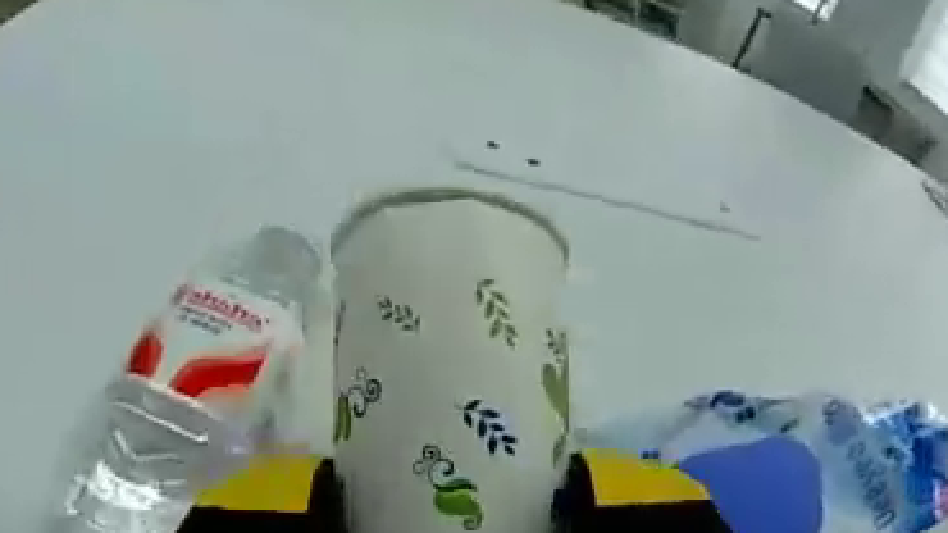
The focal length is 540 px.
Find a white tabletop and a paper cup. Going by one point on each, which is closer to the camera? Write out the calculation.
White tabletop: pixel (254, 96), depth ≈ 37.5 cm
Paper cup: pixel (449, 390), depth ≈ 9.0 cm
Comparison: 9.0 < 37.5
Closer to the camera: paper cup
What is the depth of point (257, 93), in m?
0.378
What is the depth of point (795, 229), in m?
0.481
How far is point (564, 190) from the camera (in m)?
0.394
